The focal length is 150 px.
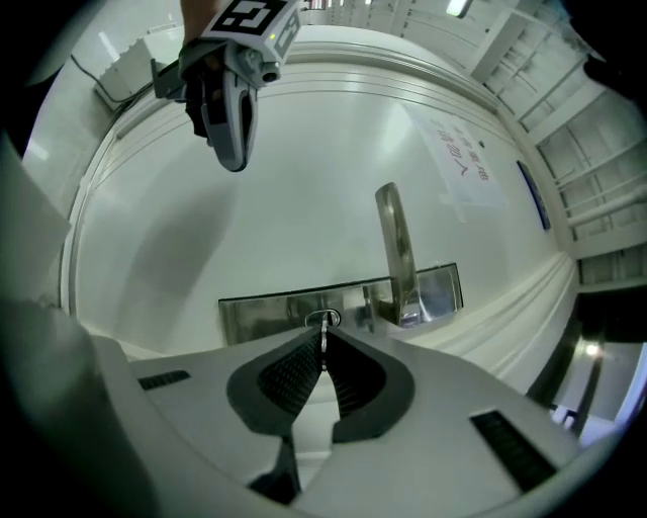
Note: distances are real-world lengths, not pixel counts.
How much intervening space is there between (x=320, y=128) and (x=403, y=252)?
0.255 meters

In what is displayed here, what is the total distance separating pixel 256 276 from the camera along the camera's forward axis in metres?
0.180

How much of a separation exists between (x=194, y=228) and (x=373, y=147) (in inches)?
12.39

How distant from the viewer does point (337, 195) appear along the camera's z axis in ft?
0.666

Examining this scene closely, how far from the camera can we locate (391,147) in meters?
0.224

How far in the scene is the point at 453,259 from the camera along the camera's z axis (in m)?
0.194

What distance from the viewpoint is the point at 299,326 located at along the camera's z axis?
0.163 m

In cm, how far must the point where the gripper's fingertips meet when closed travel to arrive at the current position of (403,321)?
7.8

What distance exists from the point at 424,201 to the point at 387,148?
0.114 m

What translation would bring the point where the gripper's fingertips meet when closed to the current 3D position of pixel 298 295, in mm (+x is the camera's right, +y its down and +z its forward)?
(-23, -6, 66)

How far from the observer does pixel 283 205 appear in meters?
0.198

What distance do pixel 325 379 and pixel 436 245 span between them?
22.9 centimetres

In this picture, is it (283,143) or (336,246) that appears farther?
(283,143)

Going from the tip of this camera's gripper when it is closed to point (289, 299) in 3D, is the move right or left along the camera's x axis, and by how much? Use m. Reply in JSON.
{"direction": "left", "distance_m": 0.034}

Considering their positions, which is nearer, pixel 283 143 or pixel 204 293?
pixel 204 293

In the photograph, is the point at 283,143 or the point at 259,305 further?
the point at 283,143

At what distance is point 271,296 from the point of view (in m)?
0.172

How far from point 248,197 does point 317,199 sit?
100 millimetres

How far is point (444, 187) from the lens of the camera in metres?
0.216

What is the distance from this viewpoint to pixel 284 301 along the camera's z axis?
0.557 feet

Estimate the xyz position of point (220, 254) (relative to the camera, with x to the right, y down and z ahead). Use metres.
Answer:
(-0.139, -0.001, 0.182)

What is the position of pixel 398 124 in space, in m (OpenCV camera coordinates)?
(0.151, -0.267, 0.237)

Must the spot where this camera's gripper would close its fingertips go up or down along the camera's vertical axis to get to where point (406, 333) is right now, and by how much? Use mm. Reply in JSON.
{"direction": "down", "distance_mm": 45}

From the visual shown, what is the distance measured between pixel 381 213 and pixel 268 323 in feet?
0.559

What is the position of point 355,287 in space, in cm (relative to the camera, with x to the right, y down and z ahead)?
(3.6, 3.8, 17.7)
